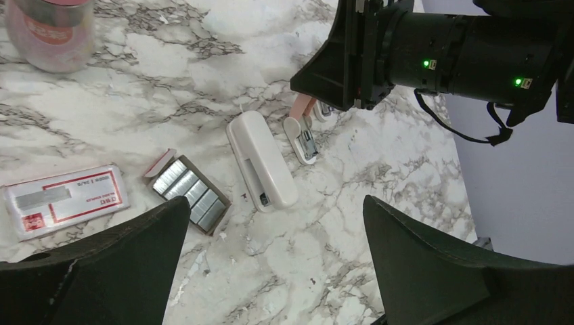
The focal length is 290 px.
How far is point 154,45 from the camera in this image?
28.0 cm

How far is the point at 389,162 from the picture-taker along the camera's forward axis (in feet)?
1.641

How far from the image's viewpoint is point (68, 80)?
0.231m

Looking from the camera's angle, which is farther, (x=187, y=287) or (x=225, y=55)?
(x=225, y=55)

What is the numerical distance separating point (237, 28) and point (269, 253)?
10.35 inches

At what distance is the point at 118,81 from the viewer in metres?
0.254

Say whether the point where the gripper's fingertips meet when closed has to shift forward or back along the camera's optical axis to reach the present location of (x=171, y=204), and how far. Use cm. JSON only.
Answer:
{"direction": "back", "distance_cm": 2.2}

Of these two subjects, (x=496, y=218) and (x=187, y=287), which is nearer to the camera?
(x=187, y=287)

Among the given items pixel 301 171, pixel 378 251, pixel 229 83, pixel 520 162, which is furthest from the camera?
pixel 520 162

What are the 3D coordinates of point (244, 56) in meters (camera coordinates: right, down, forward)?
(-0.053, -0.129, 0.345)

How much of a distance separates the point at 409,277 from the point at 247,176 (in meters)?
0.234

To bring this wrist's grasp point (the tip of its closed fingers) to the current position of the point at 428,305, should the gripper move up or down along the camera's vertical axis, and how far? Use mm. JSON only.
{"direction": "down", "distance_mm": 20}

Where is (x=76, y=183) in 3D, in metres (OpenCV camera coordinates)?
(-0.155, 0.013, 0.210)

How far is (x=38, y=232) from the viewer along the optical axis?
194 mm

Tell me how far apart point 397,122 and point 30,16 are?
0.510 meters

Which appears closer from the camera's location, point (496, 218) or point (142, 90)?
point (142, 90)

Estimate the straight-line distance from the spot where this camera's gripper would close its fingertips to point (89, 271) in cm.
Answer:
8.8

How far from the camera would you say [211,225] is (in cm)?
27.8

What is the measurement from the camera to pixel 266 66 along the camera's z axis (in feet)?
1.192

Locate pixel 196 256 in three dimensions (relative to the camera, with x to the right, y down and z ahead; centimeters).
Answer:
(-8.7, 8.4, 27.1)

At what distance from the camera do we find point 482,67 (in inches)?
7.63

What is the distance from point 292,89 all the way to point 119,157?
7.09 inches

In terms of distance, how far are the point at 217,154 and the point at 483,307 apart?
0.271 metres

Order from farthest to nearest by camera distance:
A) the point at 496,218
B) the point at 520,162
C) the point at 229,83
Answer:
the point at 496,218
the point at 520,162
the point at 229,83

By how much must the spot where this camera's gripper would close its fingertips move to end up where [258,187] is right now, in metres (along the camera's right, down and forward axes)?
(-0.027, 0.005, 0.168)

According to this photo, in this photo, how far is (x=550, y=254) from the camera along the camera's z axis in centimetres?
61.6

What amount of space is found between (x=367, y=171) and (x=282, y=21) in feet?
0.824
